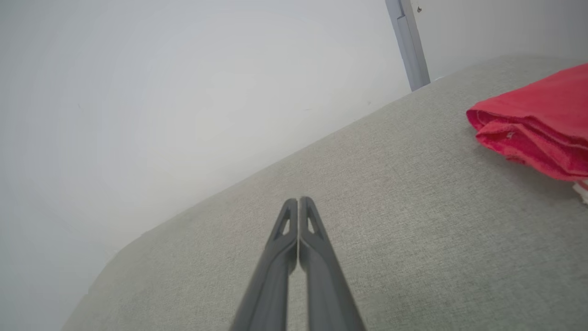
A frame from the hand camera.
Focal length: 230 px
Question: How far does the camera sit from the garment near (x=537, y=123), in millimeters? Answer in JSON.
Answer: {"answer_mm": 159}

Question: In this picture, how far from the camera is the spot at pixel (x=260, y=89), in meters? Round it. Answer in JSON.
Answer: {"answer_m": 0.58}

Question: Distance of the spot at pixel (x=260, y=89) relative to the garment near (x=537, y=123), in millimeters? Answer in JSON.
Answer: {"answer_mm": 519}

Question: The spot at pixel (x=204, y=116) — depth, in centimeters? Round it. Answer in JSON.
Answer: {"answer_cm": 59}

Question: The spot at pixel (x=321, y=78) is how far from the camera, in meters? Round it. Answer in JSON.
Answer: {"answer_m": 0.57}

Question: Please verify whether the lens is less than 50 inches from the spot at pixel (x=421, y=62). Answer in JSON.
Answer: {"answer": true}

